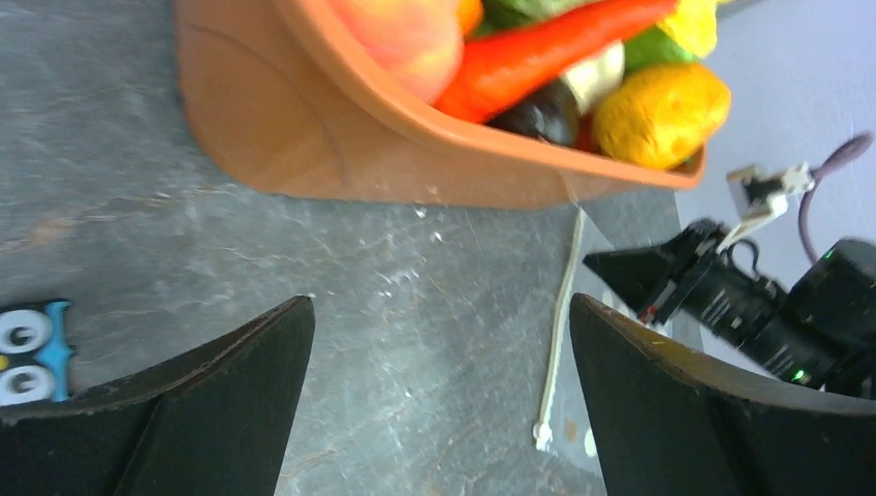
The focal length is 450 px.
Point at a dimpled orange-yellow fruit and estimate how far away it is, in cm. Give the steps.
Position in the image: (658, 118)
Endpoints: (628, 78), (694, 152)
Size in the image = sqrt((694 - 628)**2 + (152 - 78)**2) = 99 px
Actual size ~ 6.2 cm
Distance from the camera = focal length * actual size / size in the image = 450 * 6.2 / 99 = 28.2 cm
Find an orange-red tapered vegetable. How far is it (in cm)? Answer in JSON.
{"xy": [515, 59], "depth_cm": 20.9}
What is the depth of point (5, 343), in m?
0.18
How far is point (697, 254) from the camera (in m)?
0.37
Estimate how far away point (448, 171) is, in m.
0.24
